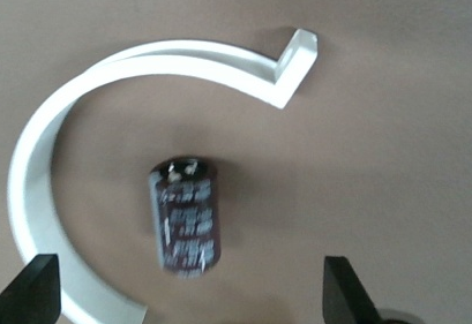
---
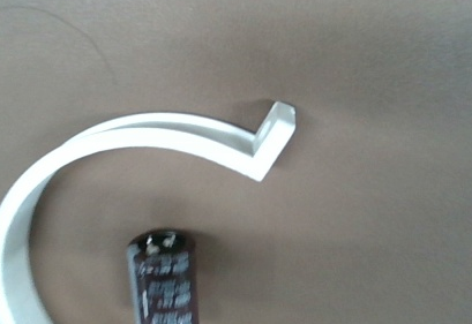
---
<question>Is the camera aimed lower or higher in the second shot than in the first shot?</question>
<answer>higher</answer>
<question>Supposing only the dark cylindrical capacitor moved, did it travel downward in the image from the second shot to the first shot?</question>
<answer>no</answer>
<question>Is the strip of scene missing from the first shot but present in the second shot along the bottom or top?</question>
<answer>top</answer>
